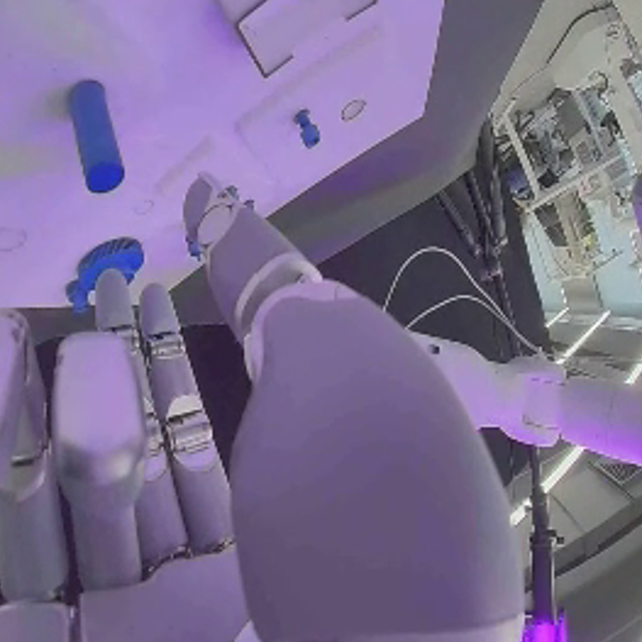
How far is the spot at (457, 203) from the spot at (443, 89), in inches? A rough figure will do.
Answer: 20 inches
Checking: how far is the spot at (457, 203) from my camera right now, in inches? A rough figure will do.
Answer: Looks like 30 inches.
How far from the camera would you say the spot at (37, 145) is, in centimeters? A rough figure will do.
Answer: 11 centimeters.
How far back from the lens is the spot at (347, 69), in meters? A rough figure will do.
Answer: Somewhere near 0.21 meters.
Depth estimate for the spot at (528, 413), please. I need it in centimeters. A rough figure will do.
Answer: The depth is 48 centimeters.
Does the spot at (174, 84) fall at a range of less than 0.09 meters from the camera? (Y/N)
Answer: N
